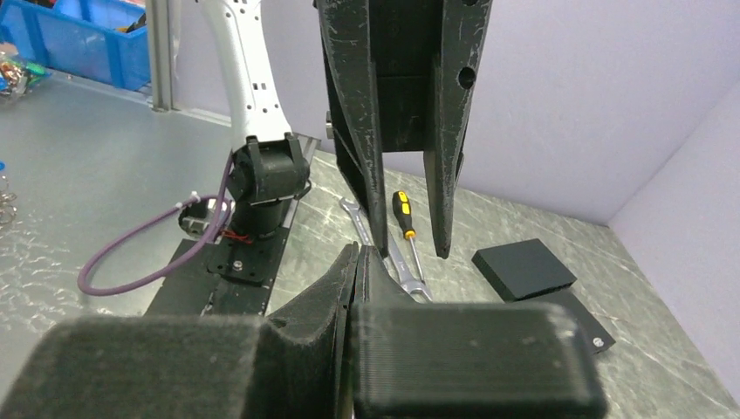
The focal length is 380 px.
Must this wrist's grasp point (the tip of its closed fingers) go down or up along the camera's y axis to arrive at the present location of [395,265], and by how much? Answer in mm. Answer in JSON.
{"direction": "down", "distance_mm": 68}

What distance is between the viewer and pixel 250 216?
49.1cm

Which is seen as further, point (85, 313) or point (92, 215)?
point (92, 215)

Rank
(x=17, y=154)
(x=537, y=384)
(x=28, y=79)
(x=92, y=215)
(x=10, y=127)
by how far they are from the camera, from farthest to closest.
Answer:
(x=28, y=79) → (x=10, y=127) → (x=17, y=154) → (x=92, y=215) → (x=537, y=384)

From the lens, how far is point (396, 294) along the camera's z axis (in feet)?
0.304

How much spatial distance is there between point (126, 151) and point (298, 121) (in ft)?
0.983

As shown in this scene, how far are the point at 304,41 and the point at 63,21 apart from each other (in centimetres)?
41.3

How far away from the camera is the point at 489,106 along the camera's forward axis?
0.723m

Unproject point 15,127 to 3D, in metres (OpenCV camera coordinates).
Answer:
(-0.538, -0.119, 0.557)

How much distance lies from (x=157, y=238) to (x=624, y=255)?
34.28 inches

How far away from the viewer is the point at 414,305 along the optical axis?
0.114 ft

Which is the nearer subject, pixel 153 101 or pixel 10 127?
pixel 10 127

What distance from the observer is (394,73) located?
0.172 m

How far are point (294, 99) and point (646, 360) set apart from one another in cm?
73.9

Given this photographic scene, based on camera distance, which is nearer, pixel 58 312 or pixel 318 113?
pixel 58 312

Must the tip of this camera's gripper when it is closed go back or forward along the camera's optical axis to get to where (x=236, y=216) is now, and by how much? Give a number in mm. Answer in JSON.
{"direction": "forward", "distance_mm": 353}

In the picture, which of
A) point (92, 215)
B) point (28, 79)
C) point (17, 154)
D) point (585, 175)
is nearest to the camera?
point (92, 215)

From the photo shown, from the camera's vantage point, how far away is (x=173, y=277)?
1.455ft

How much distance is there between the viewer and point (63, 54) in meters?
0.681

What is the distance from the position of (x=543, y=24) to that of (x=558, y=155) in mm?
277

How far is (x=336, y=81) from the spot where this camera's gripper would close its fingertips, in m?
0.075

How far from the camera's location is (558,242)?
2.503 feet

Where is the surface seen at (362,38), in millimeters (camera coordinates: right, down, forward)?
(-6, -70, 156)

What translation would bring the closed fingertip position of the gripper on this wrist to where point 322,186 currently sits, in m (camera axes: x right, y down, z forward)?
(-0.091, -0.057, 0.526)

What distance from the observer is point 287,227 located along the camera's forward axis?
568 millimetres

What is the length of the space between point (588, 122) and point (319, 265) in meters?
0.597

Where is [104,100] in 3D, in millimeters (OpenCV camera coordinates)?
(-490, -192, 674)
